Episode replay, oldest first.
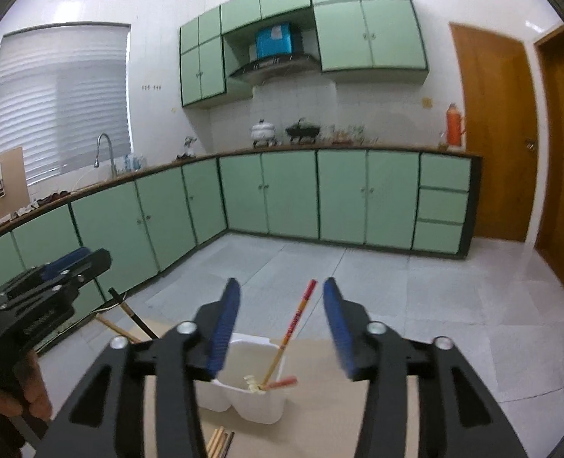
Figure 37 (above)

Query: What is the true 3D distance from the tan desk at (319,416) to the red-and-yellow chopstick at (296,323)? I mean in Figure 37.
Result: 0.17m
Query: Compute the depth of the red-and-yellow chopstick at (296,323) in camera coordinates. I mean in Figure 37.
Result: 0.23m
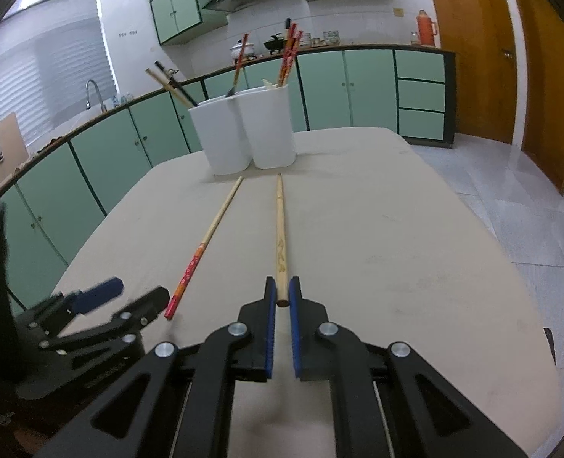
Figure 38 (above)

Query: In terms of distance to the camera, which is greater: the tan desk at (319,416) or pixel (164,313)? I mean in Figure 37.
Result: pixel (164,313)
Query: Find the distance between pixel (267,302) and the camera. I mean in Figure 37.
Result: 1.25m
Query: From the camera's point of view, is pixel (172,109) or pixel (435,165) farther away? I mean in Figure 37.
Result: pixel (172,109)
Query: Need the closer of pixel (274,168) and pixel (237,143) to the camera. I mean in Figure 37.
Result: pixel (274,168)
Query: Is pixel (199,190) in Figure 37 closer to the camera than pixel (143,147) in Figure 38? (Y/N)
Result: N
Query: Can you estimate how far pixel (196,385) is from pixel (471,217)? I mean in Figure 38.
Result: 0.27m
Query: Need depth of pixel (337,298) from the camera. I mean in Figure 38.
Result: 0.16m
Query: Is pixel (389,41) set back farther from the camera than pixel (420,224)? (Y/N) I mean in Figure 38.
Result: Y
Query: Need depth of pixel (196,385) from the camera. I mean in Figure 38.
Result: 0.05m
